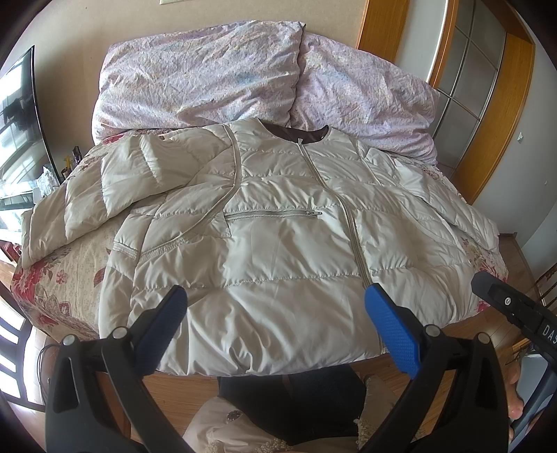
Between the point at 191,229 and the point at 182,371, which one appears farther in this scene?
the point at 191,229

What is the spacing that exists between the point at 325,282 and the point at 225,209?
15.5 cm

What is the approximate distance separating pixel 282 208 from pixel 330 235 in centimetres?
7.2

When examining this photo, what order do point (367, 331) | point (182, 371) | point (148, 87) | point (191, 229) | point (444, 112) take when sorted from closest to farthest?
point (182, 371) → point (367, 331) → point (191, 229) → point (148, 87) → point (444, 112)

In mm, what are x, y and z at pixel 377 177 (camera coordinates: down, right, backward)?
(-108, 218, -421)

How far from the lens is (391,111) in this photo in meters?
0.52

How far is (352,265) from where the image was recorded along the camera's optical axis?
0.774 ft

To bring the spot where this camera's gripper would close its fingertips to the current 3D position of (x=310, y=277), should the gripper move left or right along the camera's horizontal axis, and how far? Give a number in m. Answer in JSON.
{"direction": "right", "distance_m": 0.034}

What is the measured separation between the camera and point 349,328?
17.4 centimetres

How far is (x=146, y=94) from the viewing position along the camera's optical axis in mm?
424

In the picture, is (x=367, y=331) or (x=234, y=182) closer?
(x=367, y=331)

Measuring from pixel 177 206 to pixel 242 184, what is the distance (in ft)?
0.33

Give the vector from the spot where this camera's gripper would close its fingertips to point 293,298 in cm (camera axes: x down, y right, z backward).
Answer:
(3.2, 1.5, -6.3)

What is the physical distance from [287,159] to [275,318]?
313 mm

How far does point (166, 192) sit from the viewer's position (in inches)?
11.63

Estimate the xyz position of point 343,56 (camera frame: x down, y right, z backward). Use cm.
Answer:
(-51.2, 19.7, -46.6)

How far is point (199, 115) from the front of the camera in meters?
0.48

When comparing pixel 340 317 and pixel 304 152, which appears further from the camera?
pixel 304 152

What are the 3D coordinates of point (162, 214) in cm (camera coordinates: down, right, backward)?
(-1.7, -15.2, -25.3)

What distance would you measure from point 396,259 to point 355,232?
0.221 feet

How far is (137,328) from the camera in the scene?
0.214 ft

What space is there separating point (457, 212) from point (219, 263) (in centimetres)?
54.5

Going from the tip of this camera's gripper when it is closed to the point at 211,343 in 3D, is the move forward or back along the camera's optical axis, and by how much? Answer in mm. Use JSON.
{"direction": "forward", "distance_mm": 20}

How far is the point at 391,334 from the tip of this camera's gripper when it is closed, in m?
0.07

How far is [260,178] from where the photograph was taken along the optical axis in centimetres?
33.2

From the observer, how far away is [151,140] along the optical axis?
0.33 m

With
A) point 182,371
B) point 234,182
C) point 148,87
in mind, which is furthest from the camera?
point 148,87
